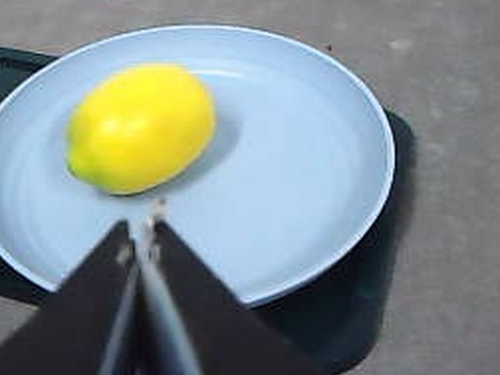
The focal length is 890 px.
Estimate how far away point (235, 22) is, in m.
0.557
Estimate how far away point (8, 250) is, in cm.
38.2
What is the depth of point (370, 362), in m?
0.358
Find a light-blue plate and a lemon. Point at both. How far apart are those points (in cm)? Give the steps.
Light-blue plate: at (286, 187), depth ≈ 42.2 cm
Lemon: at (139, 127), depth ≈ 40.0 cm
Offset in the image plane ≈ 7.5 cm
Depth offset = 42.2 - 40.0 = 2.2 cm
Straight-line distance = sqrt(offset in the image plane^2 + depth offset^2) = sqrt(7.5^2 + 2.2^2) = 7.8 cm
